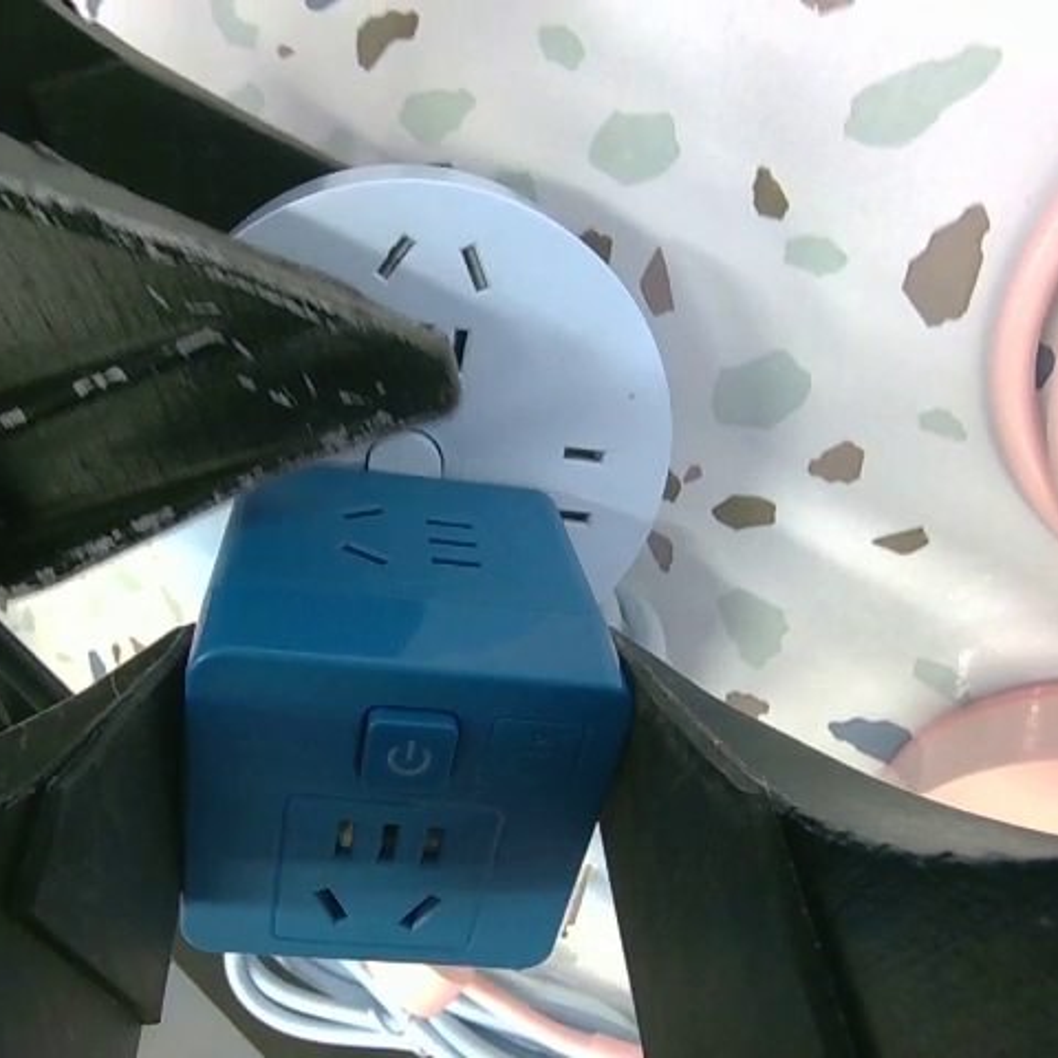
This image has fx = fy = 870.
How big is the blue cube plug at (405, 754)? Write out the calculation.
Actual span ≈ 7.9 cm
Edge pixels: (394, 959), (421, 479)
Span in pixels = sqrt((421 - 394)^2 + (959 - 479)^2) = 481 px
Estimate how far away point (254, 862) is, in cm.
12.2
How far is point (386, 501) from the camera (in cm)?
14.9
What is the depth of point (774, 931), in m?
0.071
